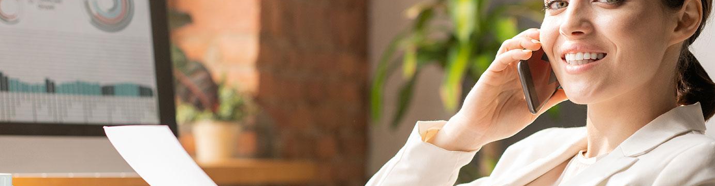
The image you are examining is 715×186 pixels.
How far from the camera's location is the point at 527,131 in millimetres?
2571

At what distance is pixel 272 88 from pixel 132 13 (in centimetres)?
130

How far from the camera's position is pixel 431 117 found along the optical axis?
2781 mm

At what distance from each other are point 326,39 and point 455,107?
1.75 feet

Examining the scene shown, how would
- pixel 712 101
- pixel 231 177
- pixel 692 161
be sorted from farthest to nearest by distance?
pixel 231 177
pixel 712 101
pixel 692 161

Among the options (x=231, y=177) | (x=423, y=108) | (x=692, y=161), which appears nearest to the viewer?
(x=692, y=161)

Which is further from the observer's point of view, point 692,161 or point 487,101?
point 487,101

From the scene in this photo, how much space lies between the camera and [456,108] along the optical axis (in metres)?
2.54

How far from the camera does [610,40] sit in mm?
785

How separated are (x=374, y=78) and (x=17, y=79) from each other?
191 cm

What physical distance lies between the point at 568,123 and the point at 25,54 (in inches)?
67.2

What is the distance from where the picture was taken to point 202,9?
2.51 metres

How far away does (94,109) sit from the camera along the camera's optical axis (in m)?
1.15

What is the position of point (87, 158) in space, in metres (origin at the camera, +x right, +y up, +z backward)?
(-0.37, -0.09, -1.15)

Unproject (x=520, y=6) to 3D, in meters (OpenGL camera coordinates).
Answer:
(0.45, 0.24, -2.37)

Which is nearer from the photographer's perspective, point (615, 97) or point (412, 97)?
point (615, 97)

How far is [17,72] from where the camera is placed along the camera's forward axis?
1.06 metres

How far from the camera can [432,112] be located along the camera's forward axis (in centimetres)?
279

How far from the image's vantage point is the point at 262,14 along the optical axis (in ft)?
8.06

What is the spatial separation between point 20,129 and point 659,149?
2.49 ft

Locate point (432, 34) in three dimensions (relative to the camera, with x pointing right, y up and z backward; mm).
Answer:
(250, 196, -2830)

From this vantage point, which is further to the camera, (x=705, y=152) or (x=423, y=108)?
(x=423, y=108)

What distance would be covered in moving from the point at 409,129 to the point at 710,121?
143 centimetres
